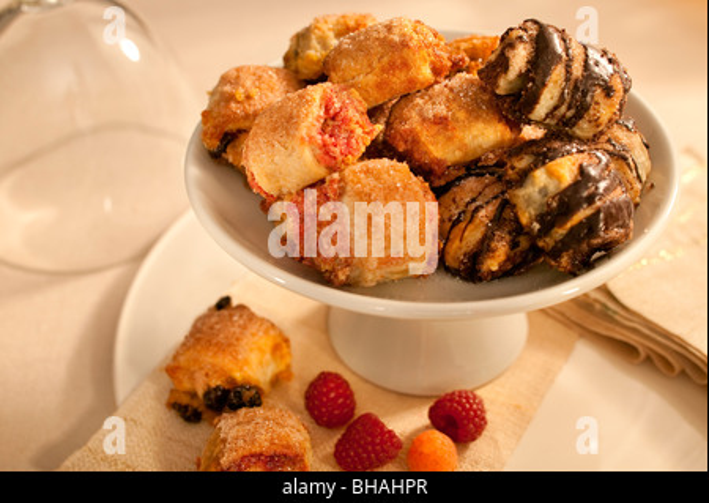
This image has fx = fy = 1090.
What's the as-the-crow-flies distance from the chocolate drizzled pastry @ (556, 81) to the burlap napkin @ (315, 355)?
Approximately 0.195 m.
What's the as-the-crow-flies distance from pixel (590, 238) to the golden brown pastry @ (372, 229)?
Approximately 0.087 m.
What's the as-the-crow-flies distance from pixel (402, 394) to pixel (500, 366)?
Approximately 0.053 m.
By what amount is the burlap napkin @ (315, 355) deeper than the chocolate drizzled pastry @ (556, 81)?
Approximately 0.115 m.
